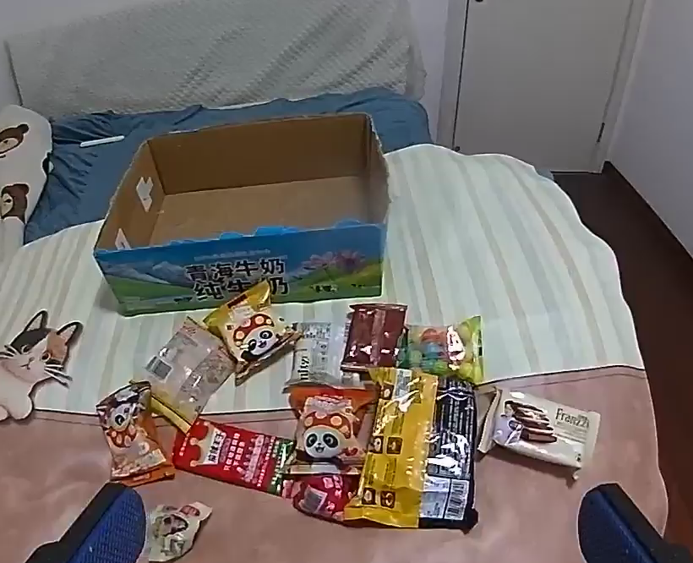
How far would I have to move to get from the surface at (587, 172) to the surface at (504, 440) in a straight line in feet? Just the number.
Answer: 7.7
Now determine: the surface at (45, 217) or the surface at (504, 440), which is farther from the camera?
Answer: surface at (45, 217)
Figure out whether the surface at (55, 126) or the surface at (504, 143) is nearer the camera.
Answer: surface at (55, 126)
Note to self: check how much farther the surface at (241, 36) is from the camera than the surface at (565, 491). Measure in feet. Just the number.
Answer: 4.4
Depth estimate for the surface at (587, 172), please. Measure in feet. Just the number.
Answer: 8.0
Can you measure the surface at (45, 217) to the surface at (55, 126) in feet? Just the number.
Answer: 1.9
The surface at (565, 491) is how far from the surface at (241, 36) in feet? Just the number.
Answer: 6.0
